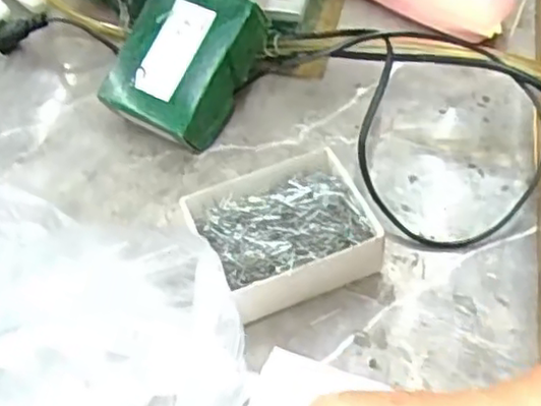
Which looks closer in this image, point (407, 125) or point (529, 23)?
point (407, 125)

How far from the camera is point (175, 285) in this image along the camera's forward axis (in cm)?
40.1

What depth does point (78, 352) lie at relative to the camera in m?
0.392

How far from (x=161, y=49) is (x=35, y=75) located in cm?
14.7

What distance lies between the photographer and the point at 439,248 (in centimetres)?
44.5

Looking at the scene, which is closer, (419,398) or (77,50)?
(419,398)

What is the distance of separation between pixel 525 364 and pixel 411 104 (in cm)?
21.0

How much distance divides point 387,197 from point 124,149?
19.2 centimetres

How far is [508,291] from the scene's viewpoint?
42.4 cm

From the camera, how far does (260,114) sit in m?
0.524

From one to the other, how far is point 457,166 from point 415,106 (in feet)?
0.207

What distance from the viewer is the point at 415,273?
1.430ft

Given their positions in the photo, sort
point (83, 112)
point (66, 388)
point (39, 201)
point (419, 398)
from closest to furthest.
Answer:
1. point (419, 398)
2. point (66, 388)
3. point (39, 201)
4. point (83, 112)

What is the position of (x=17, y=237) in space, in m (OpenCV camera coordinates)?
(-0.157, 0.021, 0.437)

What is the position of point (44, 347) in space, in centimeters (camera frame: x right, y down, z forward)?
(-12.6, 8.1, 39.3)

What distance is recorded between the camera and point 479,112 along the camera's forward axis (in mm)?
514

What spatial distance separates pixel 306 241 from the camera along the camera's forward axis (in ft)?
1.330

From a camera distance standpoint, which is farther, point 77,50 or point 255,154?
point 77,50

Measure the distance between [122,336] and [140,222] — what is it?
98mm

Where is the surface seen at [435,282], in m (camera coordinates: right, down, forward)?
(0.100, 0.048, 0.431)

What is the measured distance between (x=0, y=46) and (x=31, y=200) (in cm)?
18.2

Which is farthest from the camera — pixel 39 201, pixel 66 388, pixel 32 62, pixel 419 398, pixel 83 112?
pixel 32 62

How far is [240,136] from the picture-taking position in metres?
0.514
